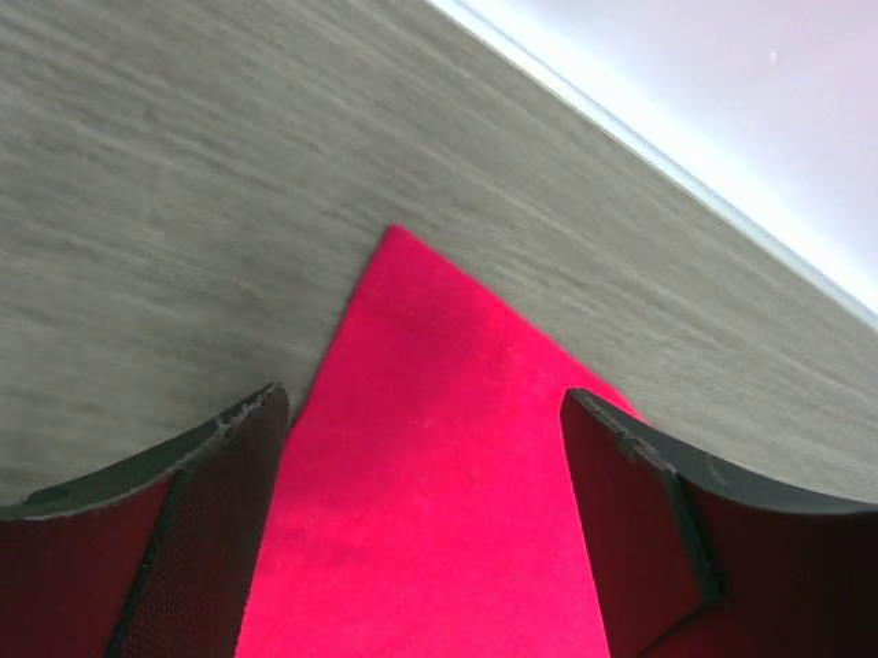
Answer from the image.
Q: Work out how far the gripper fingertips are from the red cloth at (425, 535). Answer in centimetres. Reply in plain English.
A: The red cloth is 5.6 centimetres away.
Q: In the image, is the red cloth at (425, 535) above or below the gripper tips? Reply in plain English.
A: In the image, the red cloth at (425, 535) is below the gripper tips.
